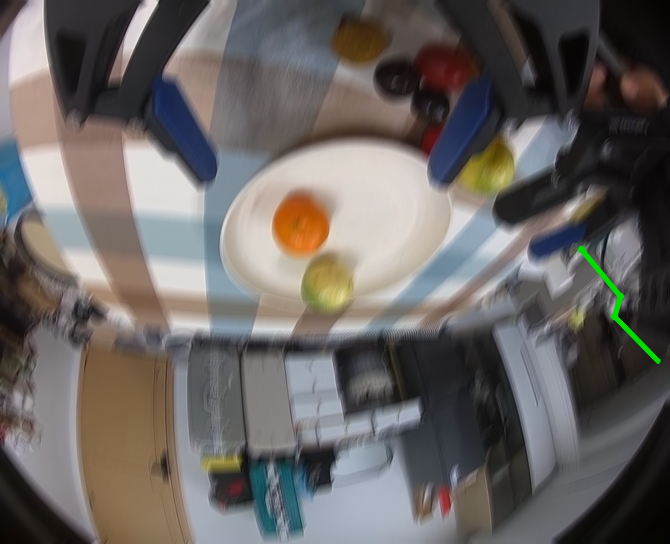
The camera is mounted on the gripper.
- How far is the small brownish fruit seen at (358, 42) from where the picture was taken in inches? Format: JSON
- {"estimate_in": 3.9}
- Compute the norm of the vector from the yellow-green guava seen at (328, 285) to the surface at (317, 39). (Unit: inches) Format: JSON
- {"estimate_in": 8.5}
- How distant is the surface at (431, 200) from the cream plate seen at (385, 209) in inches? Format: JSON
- {"estimate_in": 1.8}
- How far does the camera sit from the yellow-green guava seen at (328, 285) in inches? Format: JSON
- {"estimate_in": 10.2}
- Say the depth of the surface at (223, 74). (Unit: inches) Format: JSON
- {"estimate_in": 4.8}
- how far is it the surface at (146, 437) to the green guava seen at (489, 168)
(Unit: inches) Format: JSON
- {"estimate_in": 103.7}
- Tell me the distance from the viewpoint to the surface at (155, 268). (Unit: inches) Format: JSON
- {"estimate_in": 10.0}
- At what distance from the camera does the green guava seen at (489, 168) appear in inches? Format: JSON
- {"estimate_in": 6.1}
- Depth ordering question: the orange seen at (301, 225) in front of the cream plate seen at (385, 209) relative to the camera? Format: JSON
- {"estimate": true}
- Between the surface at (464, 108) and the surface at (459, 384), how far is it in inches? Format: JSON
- {"estimate_in": 103.8}
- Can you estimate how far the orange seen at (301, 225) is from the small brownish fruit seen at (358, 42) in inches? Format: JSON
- {"estimate_in": 5.4}
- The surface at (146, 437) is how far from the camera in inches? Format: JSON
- {"estimate_in": 54.5}
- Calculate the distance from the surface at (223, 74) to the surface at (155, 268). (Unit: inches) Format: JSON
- {"estimate_in": 8.9}
